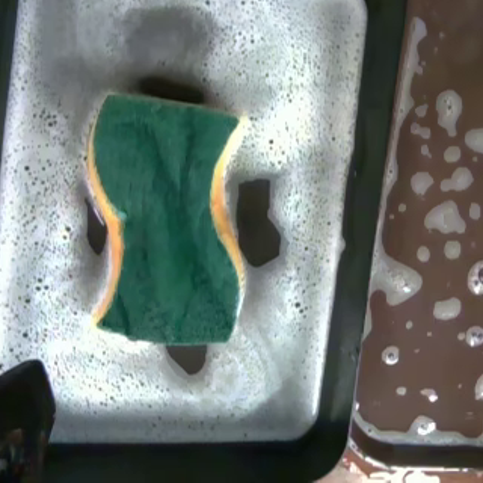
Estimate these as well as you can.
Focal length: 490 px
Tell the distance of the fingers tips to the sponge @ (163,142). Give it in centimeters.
15.8 centimeters
